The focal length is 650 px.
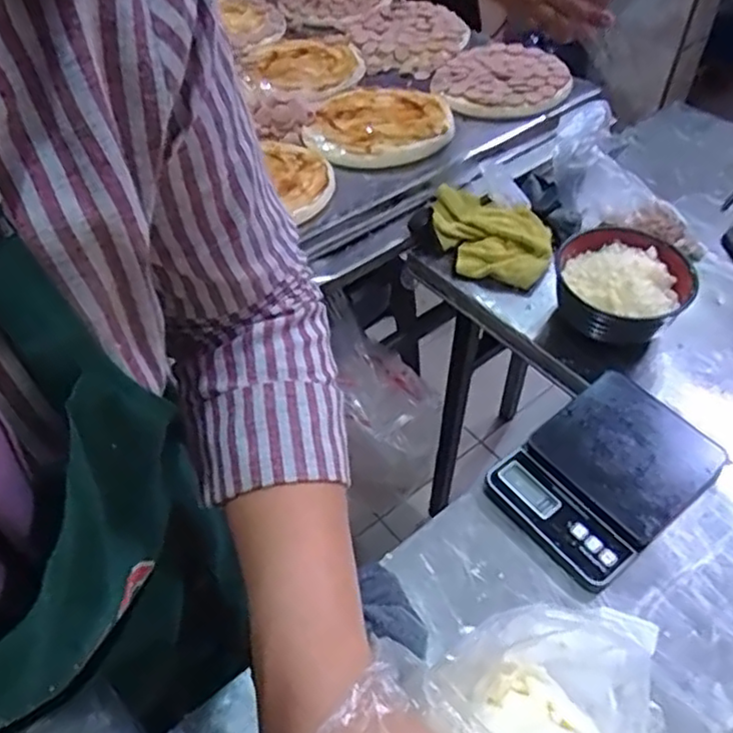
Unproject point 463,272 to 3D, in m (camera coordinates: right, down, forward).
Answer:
(0.117, -0.113, 0.789)

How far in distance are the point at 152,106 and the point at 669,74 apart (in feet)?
6.061

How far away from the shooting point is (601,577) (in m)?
0.522

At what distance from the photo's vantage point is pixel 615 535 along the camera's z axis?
1.748ft

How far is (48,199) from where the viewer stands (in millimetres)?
217

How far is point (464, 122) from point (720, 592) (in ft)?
2.165

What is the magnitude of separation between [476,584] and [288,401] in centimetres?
28.1

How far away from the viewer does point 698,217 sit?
34.42 inches

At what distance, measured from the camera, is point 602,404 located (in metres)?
0.600

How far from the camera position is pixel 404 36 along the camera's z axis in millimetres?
1039

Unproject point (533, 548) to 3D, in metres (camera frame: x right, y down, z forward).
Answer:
(0.139, 0.152, 0.546)

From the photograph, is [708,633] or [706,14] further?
[706,14]

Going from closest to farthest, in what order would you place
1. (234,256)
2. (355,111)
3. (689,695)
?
(234,256), (689,695), (355,111)

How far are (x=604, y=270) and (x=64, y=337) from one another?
0.596 metres

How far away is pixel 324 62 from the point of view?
1003 mm

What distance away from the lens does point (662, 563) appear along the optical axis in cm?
53.1

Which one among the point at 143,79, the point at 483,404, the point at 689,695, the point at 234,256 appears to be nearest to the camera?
the point at 143,79

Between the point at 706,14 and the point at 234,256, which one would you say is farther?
the point at 706,14

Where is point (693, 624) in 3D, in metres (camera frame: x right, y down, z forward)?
(0.254, 0.201, 0.508)

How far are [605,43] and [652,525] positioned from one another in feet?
5.646

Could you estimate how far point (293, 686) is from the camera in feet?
0.884

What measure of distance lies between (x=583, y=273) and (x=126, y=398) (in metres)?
0.568

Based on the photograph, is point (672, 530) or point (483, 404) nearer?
point (672, 530)
